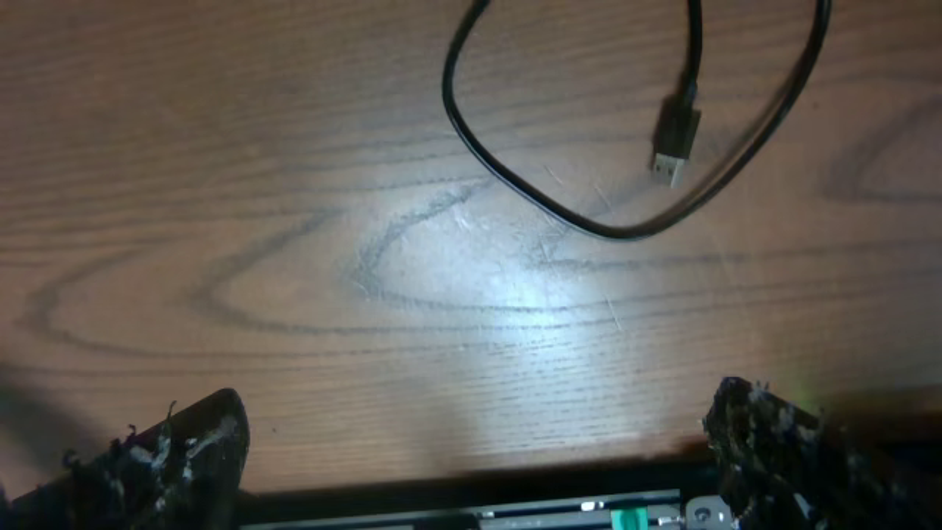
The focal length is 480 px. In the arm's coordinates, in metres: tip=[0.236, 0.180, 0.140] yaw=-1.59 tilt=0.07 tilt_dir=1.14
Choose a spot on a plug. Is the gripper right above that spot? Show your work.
Plug: pixel (679, 122)
Where the gripper would land: (488, 211)
Gap right in the picture ≈ 0.082 m
Gap up in the picture ≈ 0.045 m
Picture right, in the arm's axes = (cos(yaw), sin(yaw)) = (cos(-1.59), sin(-1.59)) = (-0.019, -1.000)
Picture up, in the arm's axes = (-sin(yaw), cos(yaw)) = (1.000, -0.019)
Move = gap right × picture right + gap up × picture up = 0.082 × (-0.019, -1.000) + 0.045 × (1.000, -0.019) = (0.043, -0.083) m
New position = tip + move = (0.236, 0.180) + (0.043, -0.083) = (0.279, 0.097) m
Distance to move = √(0.043² + (-0.083)²) = 0.093 m
Lined up (within 0.02 m)? 0.093 ≥ 0.02, so no
